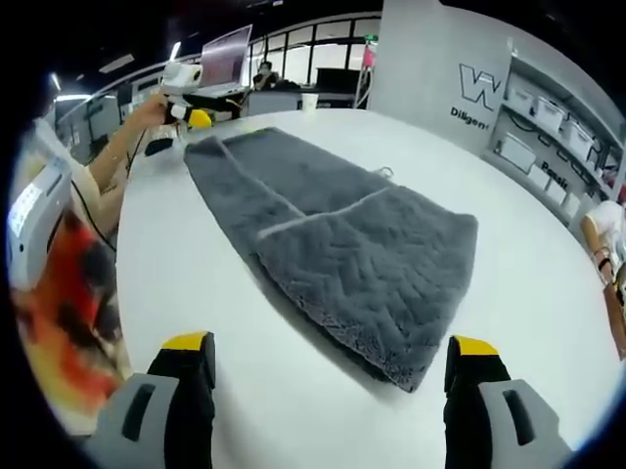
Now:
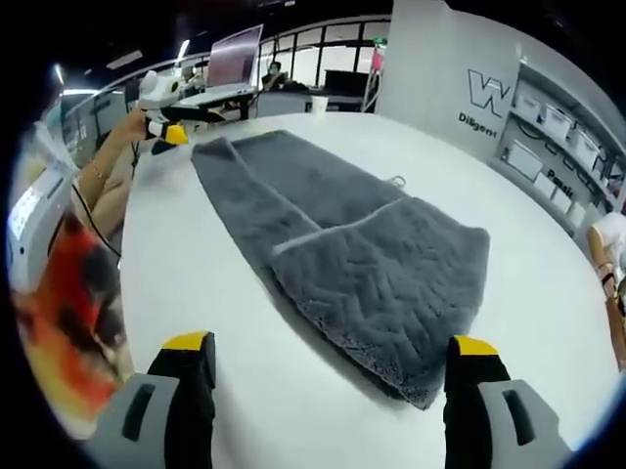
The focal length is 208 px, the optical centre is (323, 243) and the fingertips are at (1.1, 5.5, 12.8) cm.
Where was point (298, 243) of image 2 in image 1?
[282, 228]
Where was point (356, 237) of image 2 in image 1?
[341, 224]
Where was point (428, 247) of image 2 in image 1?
[414, 232]
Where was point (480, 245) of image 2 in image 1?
[468, 231]
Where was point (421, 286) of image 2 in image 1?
[405, 268]
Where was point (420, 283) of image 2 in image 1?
[404, 265]
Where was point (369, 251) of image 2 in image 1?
[352, 236]
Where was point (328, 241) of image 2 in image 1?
[311, 227]
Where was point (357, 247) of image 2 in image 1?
[342, 233]
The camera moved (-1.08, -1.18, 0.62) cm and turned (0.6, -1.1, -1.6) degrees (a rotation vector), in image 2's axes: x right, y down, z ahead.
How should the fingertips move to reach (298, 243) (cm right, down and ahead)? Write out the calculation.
Match in image 1: (282, 228)
Lens distortion: too large to triangulate
Estimated depth ≈ 16.6 cm
Right of the camera = (x − centre x) × depth ÷ focal length = (298 − 323) × 16.6 ÷ 208 = -2.0 cm
Down from the camera = (y − centre y) × depth ÷ focal length = (243 − 243) × 16.6 ÷ 208 = 0.0 cm
From the fingertips = (right, down, depth) − fingertips = (-2.0, 0.0, 16.6) − (1.1, 5.5, 12.8) = (-3.1, -5.5, 3.8) cm
Between the fingers? no
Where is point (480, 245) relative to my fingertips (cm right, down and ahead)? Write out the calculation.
Match in image 1: (468, 231)
Lens distortion: too large to triangulate
Estimated depth ≈ 21.1 cm
Right of the camera ≈ 20.1 cm
Down from the camera ≈ 0.3 cm
From the fingertips = (right, down, depth) − fingertips = (20.1, 0.3, 21.1) − (1.1, 5.5, 12.8) = (19.0, -5.2, 8.3) cm
Between the fingers? no
